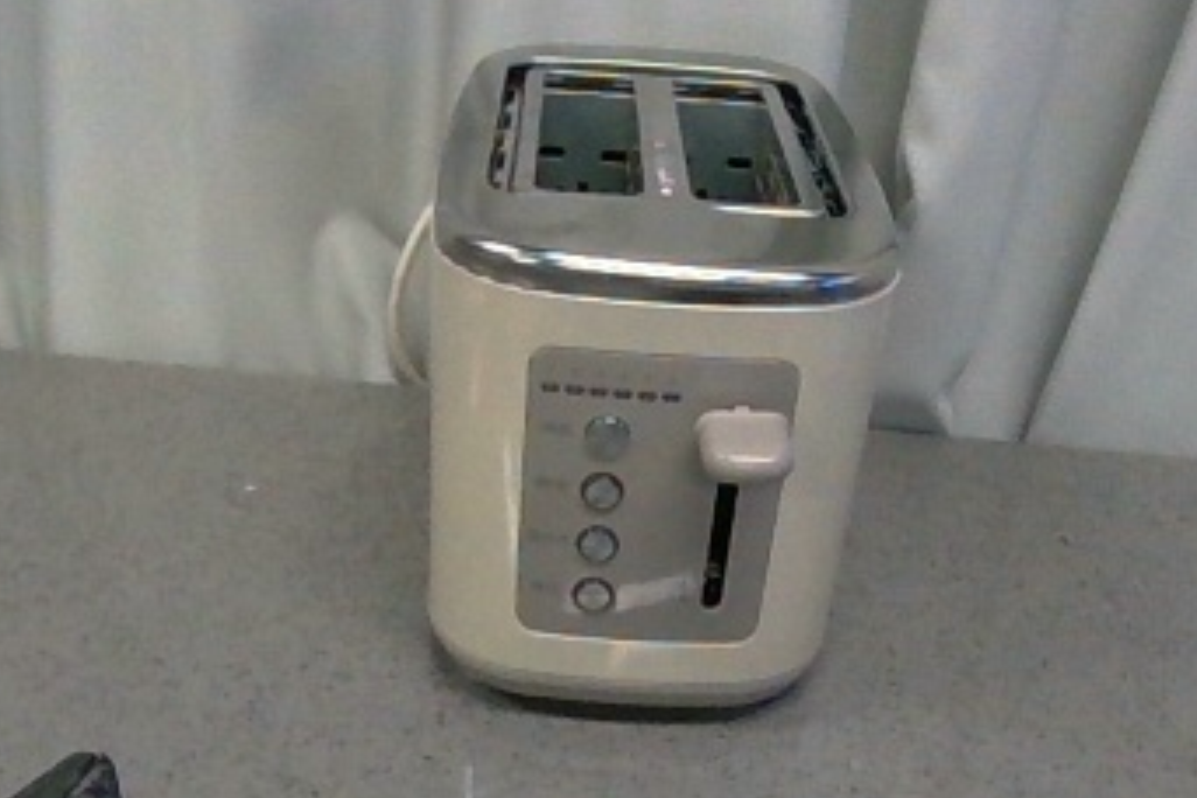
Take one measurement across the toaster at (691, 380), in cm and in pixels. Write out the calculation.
Actual size ≈ 14.3 cm
Edges: (429, 364), (872, 391)
Size in the image = √((872 - 429)² + (391 - 364)²) = 444 px
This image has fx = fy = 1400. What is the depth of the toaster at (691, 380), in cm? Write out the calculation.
Distance from the camera = focal length · actual size / size in the image = 1400 · 14.3 / 444 = 45.1 cm
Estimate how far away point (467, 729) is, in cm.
51.0
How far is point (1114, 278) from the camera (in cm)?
65.1
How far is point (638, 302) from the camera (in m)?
0.414
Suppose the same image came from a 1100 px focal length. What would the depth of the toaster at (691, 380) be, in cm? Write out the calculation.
Distance from the camera = focal length · actual size / size in the image = 1100 · 14.3 / 444 = 35.4 cm
